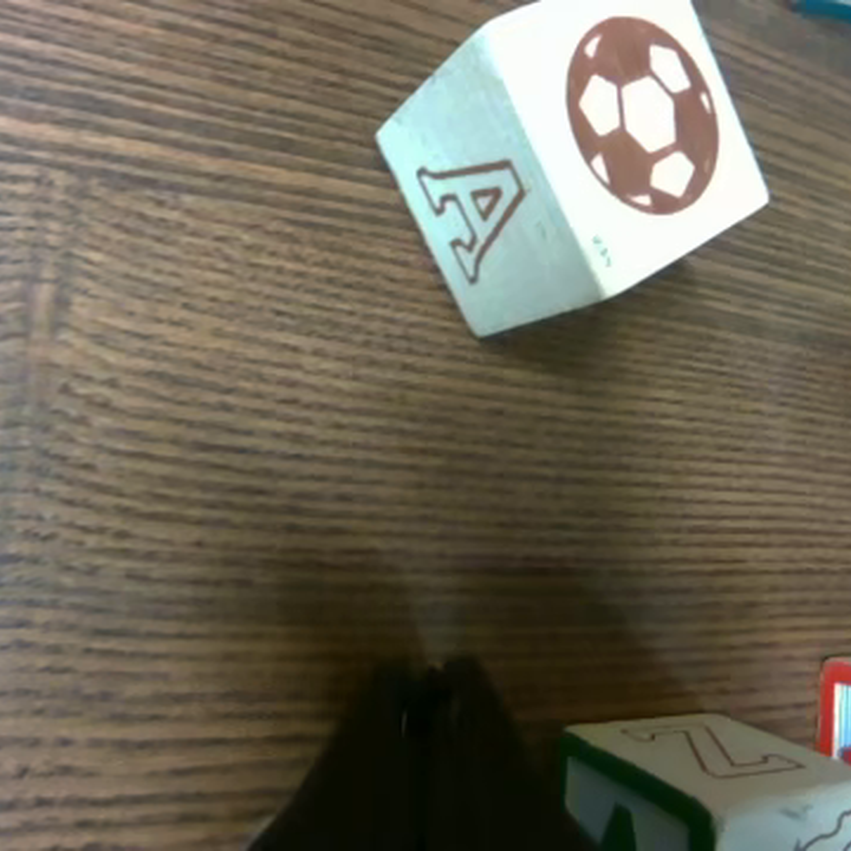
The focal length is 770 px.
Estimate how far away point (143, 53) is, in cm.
8.9
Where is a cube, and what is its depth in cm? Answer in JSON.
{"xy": [566, 150], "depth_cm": 7.8}
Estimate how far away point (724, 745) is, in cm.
10.4
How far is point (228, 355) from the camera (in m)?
0.09
